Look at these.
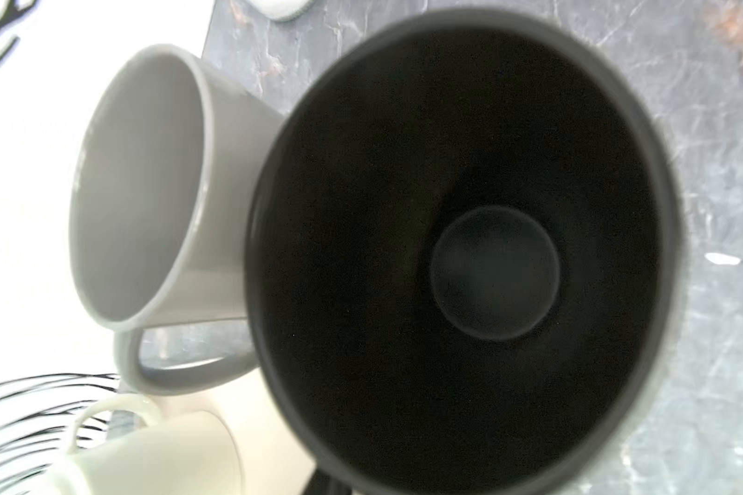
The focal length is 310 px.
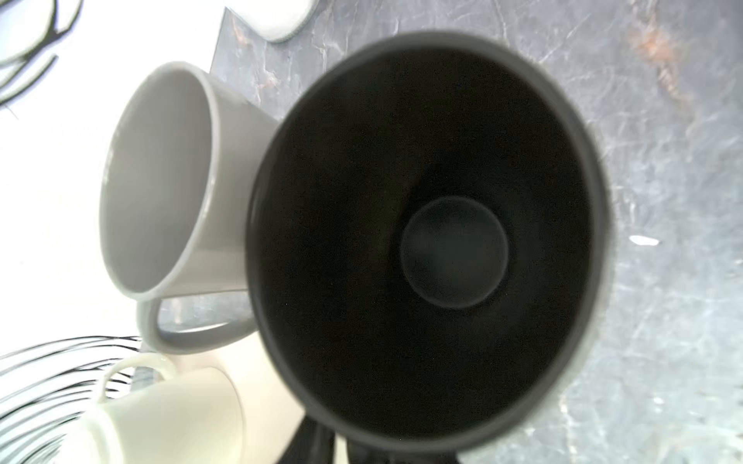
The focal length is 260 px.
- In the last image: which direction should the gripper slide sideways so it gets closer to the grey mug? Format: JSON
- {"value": "left"}
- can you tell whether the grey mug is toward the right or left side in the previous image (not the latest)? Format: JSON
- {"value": "left"}
